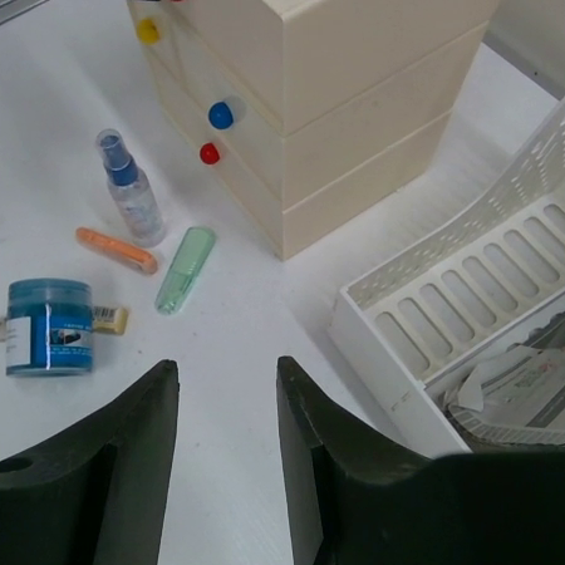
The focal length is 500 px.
Of the two upright gridlines in a rule-of-thirds overlay, which one, right or left, is more distant from the white slotted plastic rack at (x=553, y=231)?
[A] right [B] left

[B] left

If this image were displayed normally, would the part of the white slotted plastic rack at (x=553, y=231) show up on the right or left half?
[A] left [B] right

[B] right

